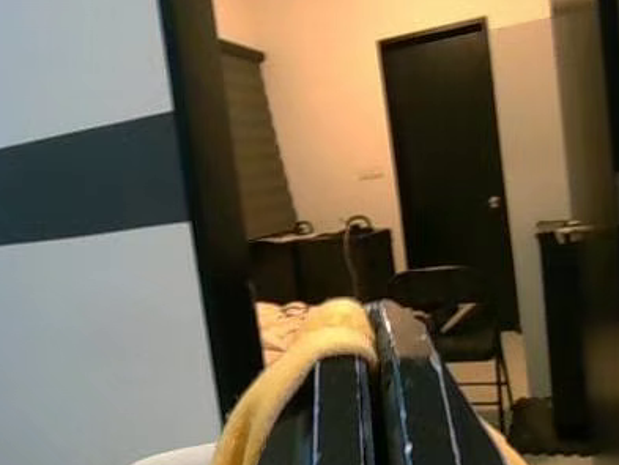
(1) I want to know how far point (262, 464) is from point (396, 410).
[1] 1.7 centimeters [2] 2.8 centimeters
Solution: 1
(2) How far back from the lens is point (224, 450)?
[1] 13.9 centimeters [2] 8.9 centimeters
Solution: 2
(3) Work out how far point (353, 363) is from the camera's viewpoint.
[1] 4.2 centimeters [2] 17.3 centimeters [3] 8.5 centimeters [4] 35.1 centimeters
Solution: 3
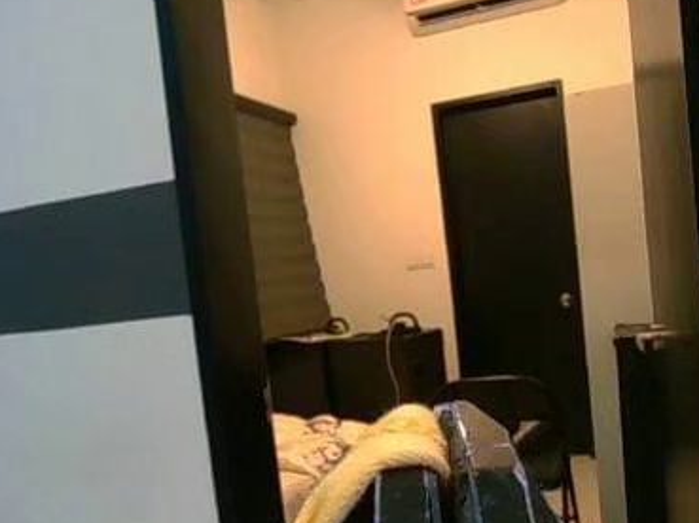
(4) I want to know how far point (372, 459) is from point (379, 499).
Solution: 0.5 centimeters
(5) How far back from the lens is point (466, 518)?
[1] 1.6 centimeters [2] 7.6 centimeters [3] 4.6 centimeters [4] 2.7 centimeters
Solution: 2
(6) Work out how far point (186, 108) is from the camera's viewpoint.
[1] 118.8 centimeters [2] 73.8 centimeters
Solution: 1
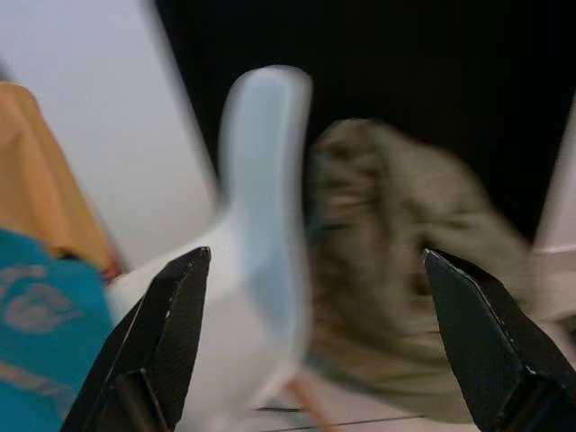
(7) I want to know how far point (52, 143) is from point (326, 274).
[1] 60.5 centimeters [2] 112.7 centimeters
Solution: 1
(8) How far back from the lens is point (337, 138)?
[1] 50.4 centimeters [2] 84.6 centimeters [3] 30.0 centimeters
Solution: 2
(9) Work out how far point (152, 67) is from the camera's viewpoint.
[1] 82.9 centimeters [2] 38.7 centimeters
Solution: 1
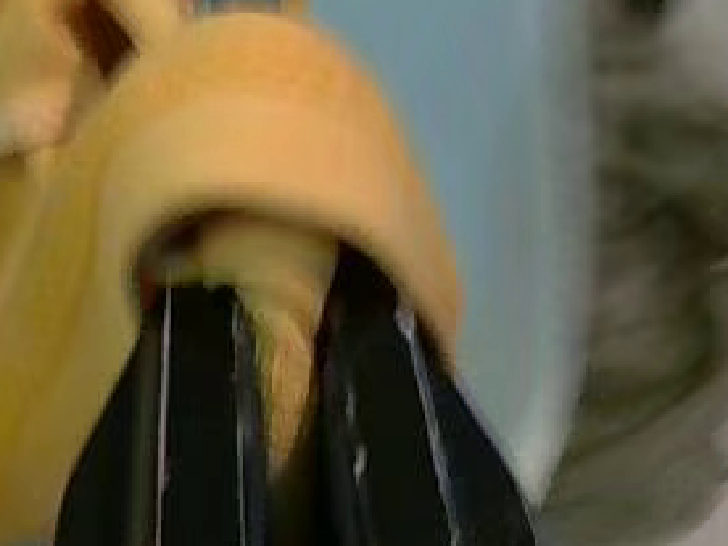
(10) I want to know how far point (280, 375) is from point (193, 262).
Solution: 1.2 centimeters
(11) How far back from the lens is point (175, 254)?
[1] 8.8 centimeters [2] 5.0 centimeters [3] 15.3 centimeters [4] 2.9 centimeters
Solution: 1
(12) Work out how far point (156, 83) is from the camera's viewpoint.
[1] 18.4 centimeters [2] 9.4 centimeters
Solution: 2
